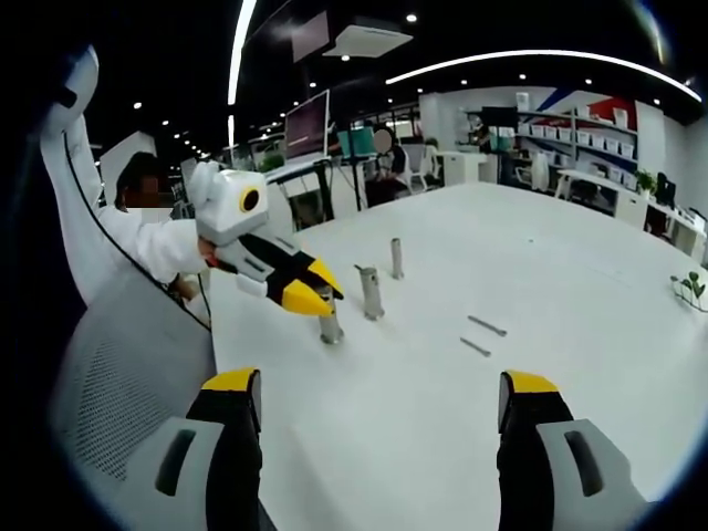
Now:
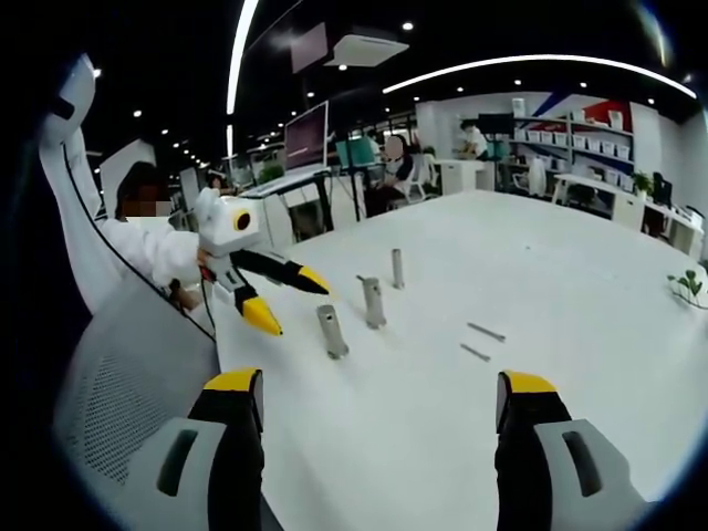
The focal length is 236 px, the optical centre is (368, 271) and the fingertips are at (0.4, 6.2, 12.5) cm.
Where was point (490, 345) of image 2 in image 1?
[491, 339]
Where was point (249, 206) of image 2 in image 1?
[257, 181]
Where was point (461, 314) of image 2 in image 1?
[461, 307]
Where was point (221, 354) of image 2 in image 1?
[216, 343]
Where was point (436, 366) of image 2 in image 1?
[435, 360]
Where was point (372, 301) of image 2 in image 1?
[370, 291]
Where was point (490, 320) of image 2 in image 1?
[491, 314]
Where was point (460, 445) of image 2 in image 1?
[460, 441]
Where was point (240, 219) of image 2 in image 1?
[247, 198]
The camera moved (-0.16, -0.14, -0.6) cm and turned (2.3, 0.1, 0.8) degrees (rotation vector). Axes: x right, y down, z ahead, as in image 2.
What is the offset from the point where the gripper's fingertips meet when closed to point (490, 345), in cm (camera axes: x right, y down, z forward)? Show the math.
Match in image 1: (491, 339)
Lens distortion: too large to triangulate
Depth by eye: about 23.6 cm
Right of the camera: about 14.0 cm
Down from the camera: about 8.5 cm
Offset = (right, down, depth) - fingertips = (14.0, 8.5, 23.6) - (0.4, 6.2, 12.5) = (13.6, 2.3, 11.1) cm
Would closing now pinch that exact spot? no
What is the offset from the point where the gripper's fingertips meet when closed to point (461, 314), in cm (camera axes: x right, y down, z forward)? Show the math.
Match in image 1: (461, 307)
Lens distortion: small
Corrected for the turn = (461, 307) rotated by (-2.3, -0.1, -0.8) degrees = (462, 315)
Parallax in x = 462 - 461 = 1 px, too small to triangulate
Depth by eye: about 29.3 cm
Right of the camera: about 12.4 cm
Down from the camera: about 5.7 cm
Offset = (right, down, depth) - fingertips = (12.4, 5.7, 29.3) - (0.4, 6.2, 12.5) = (12.0, -0.5, 16.8) cm
Would closing now pinch that exact spot? no
